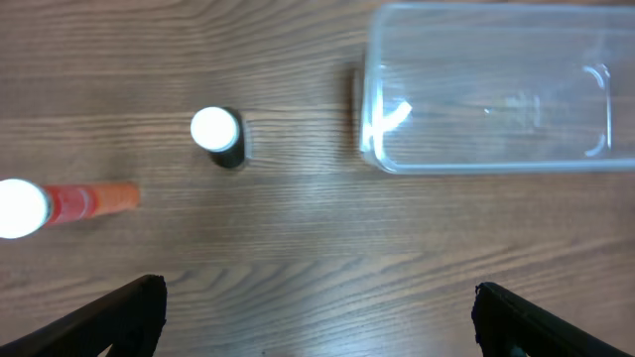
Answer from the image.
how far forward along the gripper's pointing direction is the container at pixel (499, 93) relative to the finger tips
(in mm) 294
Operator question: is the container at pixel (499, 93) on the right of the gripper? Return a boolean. true
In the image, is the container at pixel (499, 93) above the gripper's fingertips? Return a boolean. true
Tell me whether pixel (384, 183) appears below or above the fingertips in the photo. above
